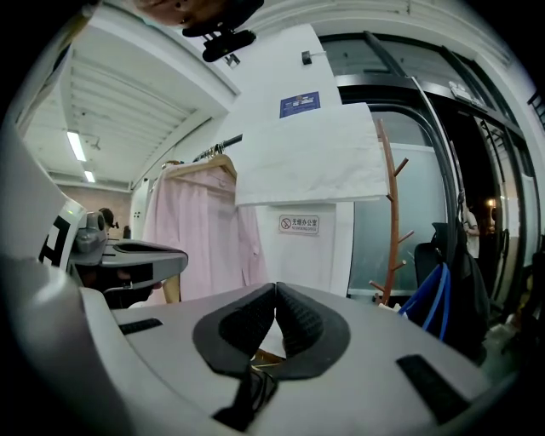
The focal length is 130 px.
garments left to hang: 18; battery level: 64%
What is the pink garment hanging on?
The pink garment is on a hanger hooked over a dark rail.
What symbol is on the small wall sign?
A red no-smoking symbol
Depth estimate for the surface at (284, 202), please. [m] A rough figure will do. Answer in JSON.
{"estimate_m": 0.34}
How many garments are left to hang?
There are 18 garments left to hang.
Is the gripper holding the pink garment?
No, it's hanging from a rail.
